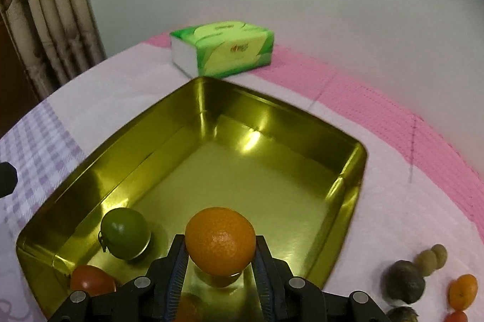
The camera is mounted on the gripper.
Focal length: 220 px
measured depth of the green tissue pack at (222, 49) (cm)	25
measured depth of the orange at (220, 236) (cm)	10
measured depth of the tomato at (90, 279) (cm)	12
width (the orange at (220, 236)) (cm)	4
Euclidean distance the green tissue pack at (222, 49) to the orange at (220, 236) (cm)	25
